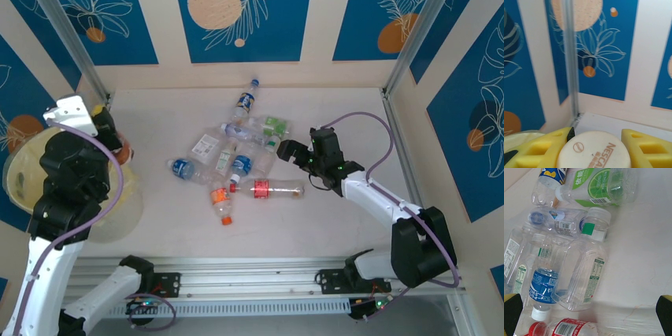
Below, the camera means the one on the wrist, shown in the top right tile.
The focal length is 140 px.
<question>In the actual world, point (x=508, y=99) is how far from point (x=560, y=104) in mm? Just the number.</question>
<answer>300</answer>
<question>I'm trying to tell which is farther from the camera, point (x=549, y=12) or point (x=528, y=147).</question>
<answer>point (x=549, y=12)</answer>
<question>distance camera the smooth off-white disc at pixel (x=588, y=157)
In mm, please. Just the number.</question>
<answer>60</answer>
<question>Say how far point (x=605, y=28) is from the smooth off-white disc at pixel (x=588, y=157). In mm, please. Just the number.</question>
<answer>563</answer>
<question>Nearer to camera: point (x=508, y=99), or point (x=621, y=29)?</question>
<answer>point (x=508, y=99)</answer>
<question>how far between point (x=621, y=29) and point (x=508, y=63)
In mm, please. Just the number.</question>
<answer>411</answer>
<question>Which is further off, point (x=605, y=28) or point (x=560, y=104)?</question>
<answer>point (x=560, y=104)</answer>
